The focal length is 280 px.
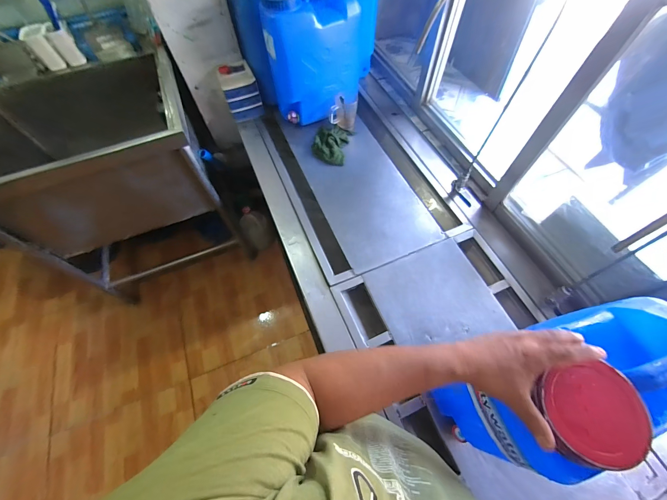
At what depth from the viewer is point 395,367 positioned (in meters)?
0.341

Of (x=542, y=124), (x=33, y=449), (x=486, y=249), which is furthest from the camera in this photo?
(x=33, y=449)

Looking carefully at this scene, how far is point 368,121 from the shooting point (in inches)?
51.41

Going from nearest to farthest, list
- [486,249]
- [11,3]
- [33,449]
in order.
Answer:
[486,249] → [11,3] → [33,449]

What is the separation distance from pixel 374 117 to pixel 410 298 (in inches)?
34.23

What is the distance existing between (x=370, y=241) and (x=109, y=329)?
1.399 meters

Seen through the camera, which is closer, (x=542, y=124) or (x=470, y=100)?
(x=542, y=124)

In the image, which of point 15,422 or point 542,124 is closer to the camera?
point 542,124

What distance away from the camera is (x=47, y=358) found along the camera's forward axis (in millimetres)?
1367

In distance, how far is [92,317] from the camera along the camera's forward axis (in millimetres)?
1448

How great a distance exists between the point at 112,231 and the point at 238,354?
0.761 meters

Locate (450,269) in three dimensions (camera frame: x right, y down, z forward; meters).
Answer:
(0.351, 0.058, 0.847)

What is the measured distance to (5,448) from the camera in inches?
47.02

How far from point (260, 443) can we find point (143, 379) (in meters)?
1.476

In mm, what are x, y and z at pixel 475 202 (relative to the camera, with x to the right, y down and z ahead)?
(493, -164, 977)

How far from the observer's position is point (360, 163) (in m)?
1.075

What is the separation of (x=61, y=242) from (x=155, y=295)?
529 mm

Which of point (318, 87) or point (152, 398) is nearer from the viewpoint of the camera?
point (318, 87)

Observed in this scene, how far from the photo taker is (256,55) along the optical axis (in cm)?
109.1

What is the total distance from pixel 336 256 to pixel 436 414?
1.636 ft

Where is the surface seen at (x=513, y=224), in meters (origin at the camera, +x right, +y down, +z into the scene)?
(0.573, -0.083, 0.901)

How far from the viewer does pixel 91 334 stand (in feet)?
4.635

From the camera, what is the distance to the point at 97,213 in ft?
3.477
